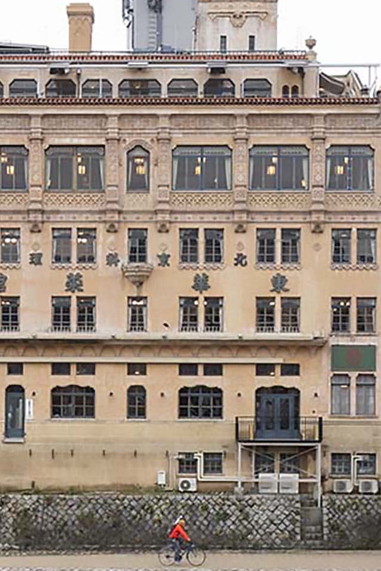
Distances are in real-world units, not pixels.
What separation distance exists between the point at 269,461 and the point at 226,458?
2.26 metres

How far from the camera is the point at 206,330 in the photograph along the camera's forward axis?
65543 mm

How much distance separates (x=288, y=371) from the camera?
6561 centimetres

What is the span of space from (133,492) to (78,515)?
379 cm

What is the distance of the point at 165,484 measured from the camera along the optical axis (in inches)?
2513

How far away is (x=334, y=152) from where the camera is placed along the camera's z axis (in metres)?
66.6

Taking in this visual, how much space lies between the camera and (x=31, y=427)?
6444cm

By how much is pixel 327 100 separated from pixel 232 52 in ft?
35.8

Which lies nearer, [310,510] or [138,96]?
[310,510]

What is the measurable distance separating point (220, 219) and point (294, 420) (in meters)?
11.2

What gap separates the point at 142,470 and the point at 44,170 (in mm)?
16704

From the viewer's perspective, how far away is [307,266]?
6598cm

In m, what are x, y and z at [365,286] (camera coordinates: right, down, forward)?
(9.15, 0.11, 66.06)

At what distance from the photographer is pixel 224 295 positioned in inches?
2591

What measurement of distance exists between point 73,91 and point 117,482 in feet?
79.7

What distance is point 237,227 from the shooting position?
216 ft

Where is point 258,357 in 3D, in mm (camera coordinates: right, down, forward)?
(3570, 3794, 65455)

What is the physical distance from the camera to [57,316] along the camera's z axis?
215ft

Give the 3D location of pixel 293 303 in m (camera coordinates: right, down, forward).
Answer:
(5.43, 0.98, 65.98)
